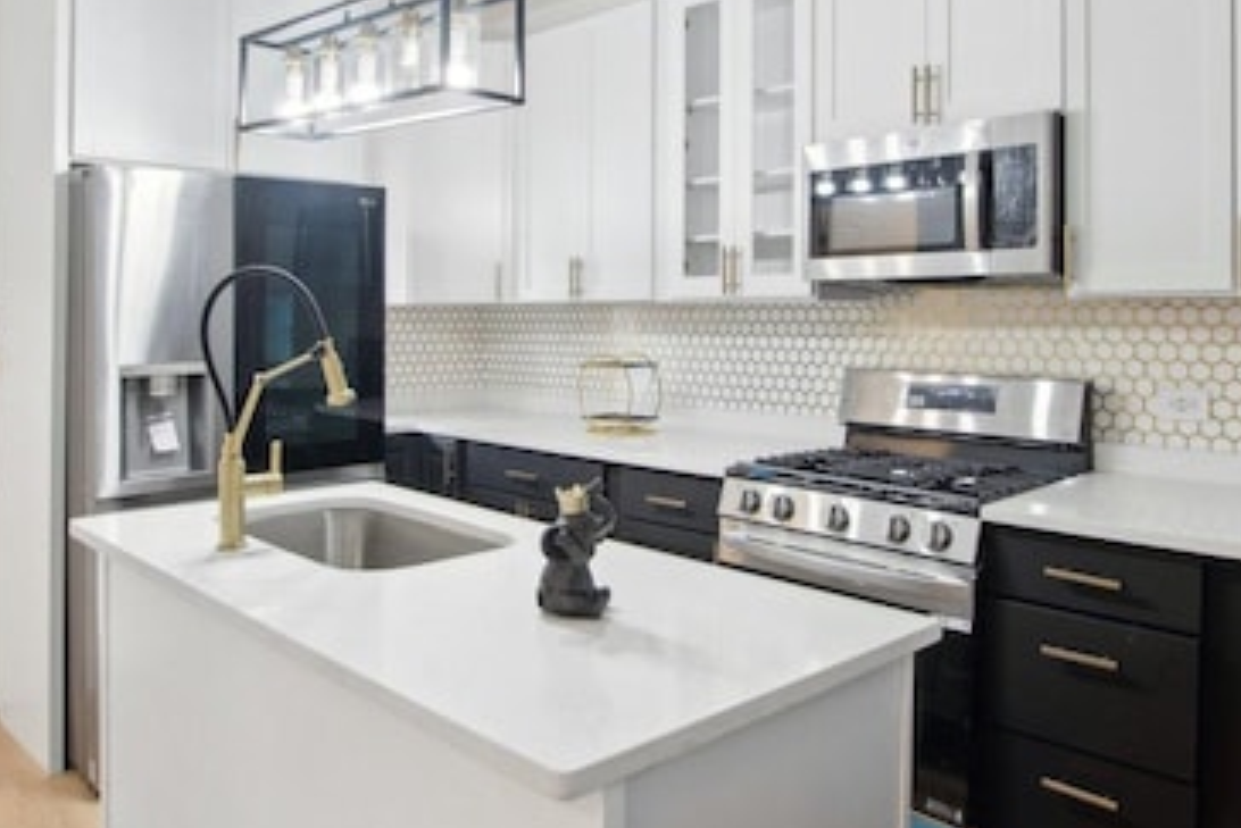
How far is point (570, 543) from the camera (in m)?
1.616
